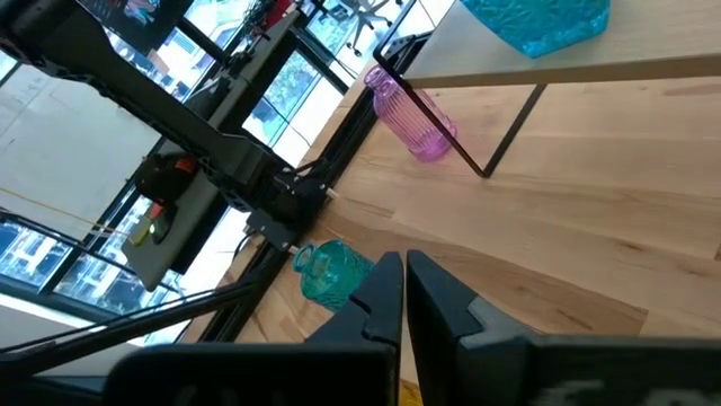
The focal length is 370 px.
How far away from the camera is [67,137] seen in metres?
2.337

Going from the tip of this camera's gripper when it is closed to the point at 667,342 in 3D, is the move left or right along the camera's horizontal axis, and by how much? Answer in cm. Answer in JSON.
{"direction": "right", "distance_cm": 1.9}

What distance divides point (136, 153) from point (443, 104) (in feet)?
8.758

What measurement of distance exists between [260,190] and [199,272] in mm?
476

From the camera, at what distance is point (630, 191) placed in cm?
27.8

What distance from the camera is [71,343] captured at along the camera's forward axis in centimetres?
45.0

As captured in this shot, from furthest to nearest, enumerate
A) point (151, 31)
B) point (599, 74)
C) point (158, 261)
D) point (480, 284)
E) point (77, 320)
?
point (77, 320) → point (151, 31) → point (158, 261) → point (480, 284) → point (599, 74)

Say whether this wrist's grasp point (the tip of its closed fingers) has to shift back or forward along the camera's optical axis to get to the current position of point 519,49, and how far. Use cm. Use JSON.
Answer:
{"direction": "forward", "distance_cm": 9.9}

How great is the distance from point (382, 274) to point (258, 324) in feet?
1.657

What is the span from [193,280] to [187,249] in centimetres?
8.9

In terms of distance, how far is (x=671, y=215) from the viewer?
0.250 metres

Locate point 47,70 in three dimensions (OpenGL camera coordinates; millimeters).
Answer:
(-333, 138, -377)

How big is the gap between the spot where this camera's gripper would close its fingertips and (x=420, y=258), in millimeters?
12

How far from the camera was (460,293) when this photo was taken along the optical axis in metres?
0.076

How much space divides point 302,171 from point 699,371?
2.149 ft

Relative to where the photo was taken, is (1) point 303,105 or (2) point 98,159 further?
(1) point 303,105

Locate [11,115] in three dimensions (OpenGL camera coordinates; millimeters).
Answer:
(-2147, 525, -2189)

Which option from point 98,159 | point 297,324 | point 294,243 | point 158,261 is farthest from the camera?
point 98,159

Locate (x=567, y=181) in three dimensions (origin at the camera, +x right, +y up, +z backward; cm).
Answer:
(17.6, 1.9, -32.0)

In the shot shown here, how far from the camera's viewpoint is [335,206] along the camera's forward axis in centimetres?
56.9

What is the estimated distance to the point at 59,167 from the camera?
235.5 cm

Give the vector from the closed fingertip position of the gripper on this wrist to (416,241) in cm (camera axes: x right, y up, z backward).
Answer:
(4.4, -2.5, -29.7)

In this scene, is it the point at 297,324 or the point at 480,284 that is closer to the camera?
the point at 480,284

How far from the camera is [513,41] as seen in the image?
20.4cm

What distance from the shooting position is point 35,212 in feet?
7.753

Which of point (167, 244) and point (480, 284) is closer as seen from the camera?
point (480, 284)

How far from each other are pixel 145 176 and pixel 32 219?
2075 millimetres
